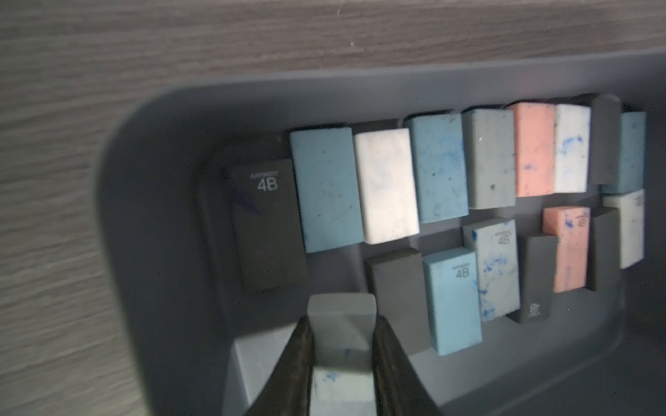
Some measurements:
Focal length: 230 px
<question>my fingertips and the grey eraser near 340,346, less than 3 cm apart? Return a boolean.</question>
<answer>True</answer>
